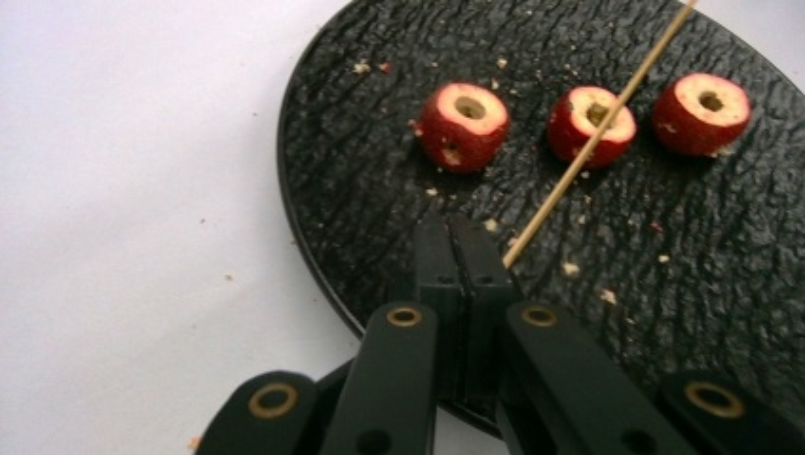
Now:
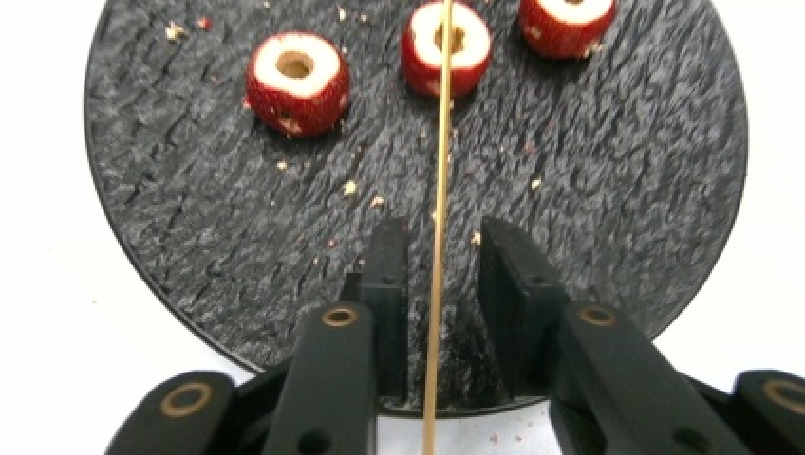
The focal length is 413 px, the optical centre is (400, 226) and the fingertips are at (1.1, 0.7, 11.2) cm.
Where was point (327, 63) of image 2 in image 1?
[496, 112]
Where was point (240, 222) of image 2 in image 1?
[390, 231]
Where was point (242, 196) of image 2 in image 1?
[394, 209]
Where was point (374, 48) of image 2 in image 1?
[521, 115]
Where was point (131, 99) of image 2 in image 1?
[319, 109]
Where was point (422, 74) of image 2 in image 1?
[572, 141]
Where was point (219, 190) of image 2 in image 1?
[375, 199]
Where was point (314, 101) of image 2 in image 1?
[483, 139]
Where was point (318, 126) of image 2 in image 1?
[473, 163]
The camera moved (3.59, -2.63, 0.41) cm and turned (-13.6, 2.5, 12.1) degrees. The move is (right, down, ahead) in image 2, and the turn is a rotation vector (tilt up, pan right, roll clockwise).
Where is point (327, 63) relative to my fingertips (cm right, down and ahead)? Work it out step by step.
In image 1: (496, 112)
Lens distortion: small
With the camera's turn undone = (496, 112) rotated by (13.6, -2.5, -12.1) degrees = (447, -19)
Shift in x = 447 - 327 = 120 px
Pixels from centre = 447 - 400 = 47 px
Depth = (focal length * move right - pixels from centre * move ahead) / shift = (413 * 3.59 - 47 * 0.41) / 120 = (1482.67 - 19.27) / 120 = 1463.4 / 120 = 12.2 cm
Right of the camera = (x - centre x) * depth / focal length = (327 - 400) * 12.2 / 413 = -2.2 cm
Down from the camera = (y - centre y) * depth / focal length = (63 - 226) * 12.2 / 413 = -4.8 cm
Offset = (right, down, depth) - fingertips = (-2.2, -4.8, 12.2) - (1.1, 0.7, 11.2) = (-3.3, -5.5, 1.0) cm
Between the fingers? no
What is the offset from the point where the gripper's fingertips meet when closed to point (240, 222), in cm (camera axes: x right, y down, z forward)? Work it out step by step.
In image 1: (390, 231)
Lens distortion: small
With the camera's turn undone = (390, 231) rotated by (13.6, -2.5, -12.1) degrees = (362, 136)
Shift in x = 362 - 240 = 122 px
Pixels from centre = 362 - 400 = -38 px
Depth = (focal length * move right - pixels from centre * move ahead) / shift = (413 * 3.59 - (-38) * 0.41) / 122 = (1482.67 - (-15.58)) / 122 = 1498.25 / 122 = 12.3 cm
Right of the camera = (x - centre x) * depth / focal length = (240 - 400) * 12.3 / 413 = -4.8 cm
Down from the camera = (y - centre y) * depth / focal length = (222 - 226) * 12.3 / 413 = -0.1 cm
Offset = (right, down, depth) - fingertips = (-4.8, -0.1, 12.3) - (1.1, 0.7, 11.2) = (-5.9, -0.8, 1.1) cm
Between the fingers? no
